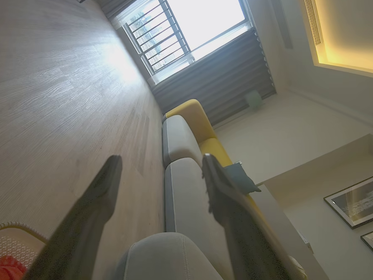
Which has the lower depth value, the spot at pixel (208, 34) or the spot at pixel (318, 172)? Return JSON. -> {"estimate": "spot at pixel (318, 172)"}
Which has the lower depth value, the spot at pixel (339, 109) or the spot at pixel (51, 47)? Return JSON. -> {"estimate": "spot at pixel (51, 47)"}
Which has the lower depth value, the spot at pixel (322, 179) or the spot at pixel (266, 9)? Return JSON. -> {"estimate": "spot at pixel (322, 179)"}
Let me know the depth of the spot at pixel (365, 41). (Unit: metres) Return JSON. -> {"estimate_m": 1.99}
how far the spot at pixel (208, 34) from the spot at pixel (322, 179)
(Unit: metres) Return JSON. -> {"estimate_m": 2.68}
